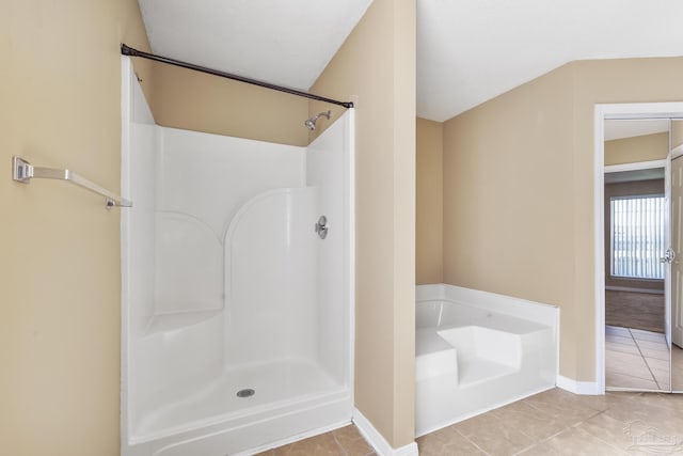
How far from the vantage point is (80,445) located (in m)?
0.90

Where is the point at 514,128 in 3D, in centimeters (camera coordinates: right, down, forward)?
(143, -82, 251)

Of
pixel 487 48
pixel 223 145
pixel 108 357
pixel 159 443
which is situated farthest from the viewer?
pixel 223 145

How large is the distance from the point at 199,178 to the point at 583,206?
9.10 ft

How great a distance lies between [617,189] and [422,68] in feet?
5.50

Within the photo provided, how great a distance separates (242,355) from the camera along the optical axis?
227cm

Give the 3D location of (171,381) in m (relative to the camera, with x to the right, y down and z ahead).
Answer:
(-0.97, 0.88, 1.74)

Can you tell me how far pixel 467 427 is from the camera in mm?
1710

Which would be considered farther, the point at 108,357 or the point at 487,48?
the point at 487,48

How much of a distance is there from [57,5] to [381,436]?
197cm

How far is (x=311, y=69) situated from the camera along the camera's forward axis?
2336 millimetres

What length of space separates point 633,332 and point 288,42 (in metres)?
3.34

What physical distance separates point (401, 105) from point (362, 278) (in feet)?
3.06

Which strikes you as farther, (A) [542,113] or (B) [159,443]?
(A) [542,113]

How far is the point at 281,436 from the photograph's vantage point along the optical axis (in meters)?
1.57

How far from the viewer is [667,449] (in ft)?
4.93

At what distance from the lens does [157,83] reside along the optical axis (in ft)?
7.55

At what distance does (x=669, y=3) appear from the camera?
1.62 m

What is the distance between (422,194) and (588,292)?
62.2 inches

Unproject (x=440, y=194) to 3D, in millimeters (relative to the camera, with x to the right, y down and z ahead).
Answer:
(1055, -354, 3254)

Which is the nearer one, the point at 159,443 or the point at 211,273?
the point at 159,443

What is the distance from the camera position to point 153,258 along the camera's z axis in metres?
2.05

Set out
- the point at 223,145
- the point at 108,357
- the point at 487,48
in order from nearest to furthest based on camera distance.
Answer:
the point at 108,357
the point at 487,48
the point at 223,145
